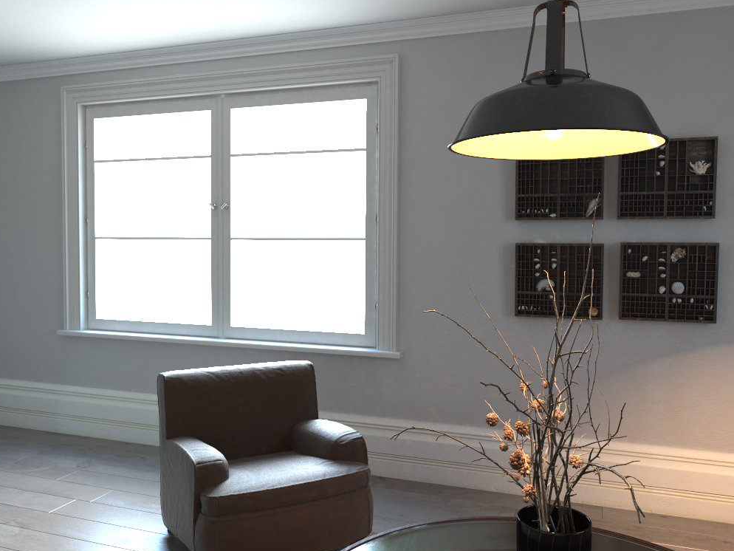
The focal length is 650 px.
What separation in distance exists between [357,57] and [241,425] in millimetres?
2289

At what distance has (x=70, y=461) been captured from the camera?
426 cm

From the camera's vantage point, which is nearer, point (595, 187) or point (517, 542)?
point (517, 542)

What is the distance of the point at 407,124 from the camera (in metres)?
3.92

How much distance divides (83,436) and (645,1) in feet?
15.2

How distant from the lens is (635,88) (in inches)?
137

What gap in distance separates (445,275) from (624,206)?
105 centimetres

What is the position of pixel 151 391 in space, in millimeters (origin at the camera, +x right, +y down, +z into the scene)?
(-1527, 820, 4653)

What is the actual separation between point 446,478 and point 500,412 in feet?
1.70

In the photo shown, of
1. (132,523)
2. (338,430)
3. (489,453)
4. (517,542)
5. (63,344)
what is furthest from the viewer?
(63,344)

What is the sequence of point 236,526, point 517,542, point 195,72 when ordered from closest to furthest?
1. point 517,542
2. point 236,526
3. point 195,72

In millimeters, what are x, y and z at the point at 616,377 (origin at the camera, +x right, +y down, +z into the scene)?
(1364, 559, 3584)

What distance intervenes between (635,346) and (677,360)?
0.22m

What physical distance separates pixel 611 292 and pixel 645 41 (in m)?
1.34

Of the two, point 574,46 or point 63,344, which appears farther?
point 63,344

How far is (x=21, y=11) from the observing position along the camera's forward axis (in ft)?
12.2

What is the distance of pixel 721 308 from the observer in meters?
3.39

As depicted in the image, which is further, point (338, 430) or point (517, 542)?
point (338, 430)

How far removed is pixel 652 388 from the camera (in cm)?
352

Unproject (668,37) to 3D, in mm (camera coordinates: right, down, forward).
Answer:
(1581, -1248, 3422)

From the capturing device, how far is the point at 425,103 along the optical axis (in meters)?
3.88

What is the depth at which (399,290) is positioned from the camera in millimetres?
3988

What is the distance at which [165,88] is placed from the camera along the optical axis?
448cm
